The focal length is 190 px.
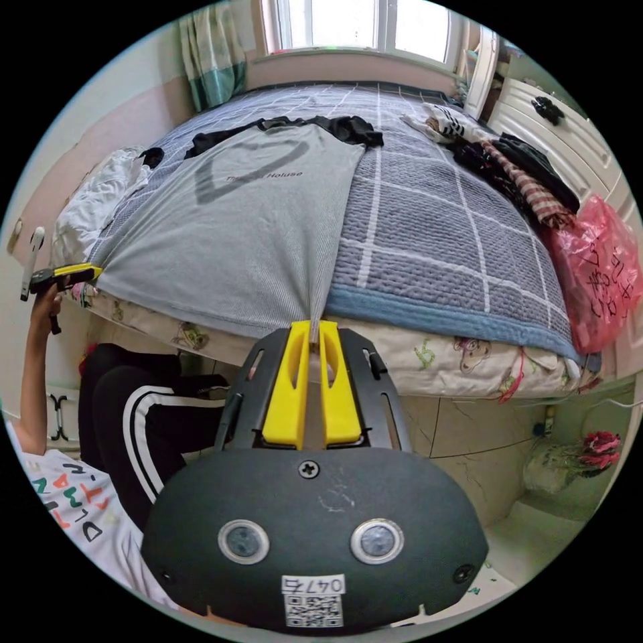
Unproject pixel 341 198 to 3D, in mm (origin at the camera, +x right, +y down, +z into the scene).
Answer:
(30, -207, 269)

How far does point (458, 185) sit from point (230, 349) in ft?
1.849

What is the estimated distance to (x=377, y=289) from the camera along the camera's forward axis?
228 millimetres

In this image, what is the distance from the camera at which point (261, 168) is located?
323 mm

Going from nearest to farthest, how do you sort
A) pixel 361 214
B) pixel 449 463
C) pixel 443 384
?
pixel 443 384
pixel 361 214
pixel 449 463

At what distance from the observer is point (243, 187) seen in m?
0.300

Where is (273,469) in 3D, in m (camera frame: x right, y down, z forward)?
(-0.015, 0.043, 0.044)

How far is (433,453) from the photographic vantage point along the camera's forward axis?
61.1 centimetres

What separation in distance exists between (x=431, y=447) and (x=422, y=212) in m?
0.851

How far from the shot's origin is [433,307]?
0.220m

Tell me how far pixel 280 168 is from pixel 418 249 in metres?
0.332

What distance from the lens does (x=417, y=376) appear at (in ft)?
0.696

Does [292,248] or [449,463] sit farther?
[449,463]

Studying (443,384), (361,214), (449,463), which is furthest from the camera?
(449,463)

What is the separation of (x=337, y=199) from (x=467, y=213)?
0.270 meters

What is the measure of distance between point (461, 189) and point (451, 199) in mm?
72

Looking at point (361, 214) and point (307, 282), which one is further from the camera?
point (361, 214)

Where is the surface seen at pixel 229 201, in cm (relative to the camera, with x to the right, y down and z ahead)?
(-17.9, -23.5, 28.7)

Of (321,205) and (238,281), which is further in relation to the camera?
(321,205)

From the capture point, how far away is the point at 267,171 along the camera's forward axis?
31.5cm

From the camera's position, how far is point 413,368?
0.700 feet

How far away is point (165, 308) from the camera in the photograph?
23.2 cm

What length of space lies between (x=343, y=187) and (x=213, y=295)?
0.276m
